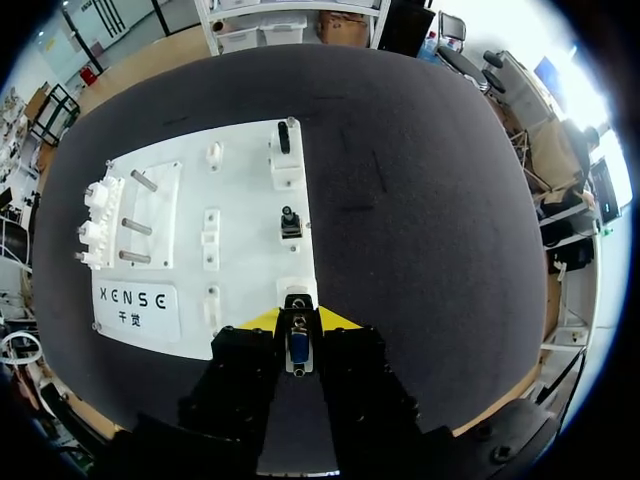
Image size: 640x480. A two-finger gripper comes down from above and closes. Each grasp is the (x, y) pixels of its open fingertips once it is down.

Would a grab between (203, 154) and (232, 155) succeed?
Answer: Yes

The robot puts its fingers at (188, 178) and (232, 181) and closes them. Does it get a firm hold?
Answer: No

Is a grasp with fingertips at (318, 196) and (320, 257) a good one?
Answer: No

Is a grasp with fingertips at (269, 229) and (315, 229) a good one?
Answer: Yes

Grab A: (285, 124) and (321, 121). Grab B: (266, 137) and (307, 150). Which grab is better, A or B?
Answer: B

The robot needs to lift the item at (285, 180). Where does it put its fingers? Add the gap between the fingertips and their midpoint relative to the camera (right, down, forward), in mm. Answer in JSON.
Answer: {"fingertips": [[256, 143], [314, 148]], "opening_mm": 55, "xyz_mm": [-22, -82, 183]}

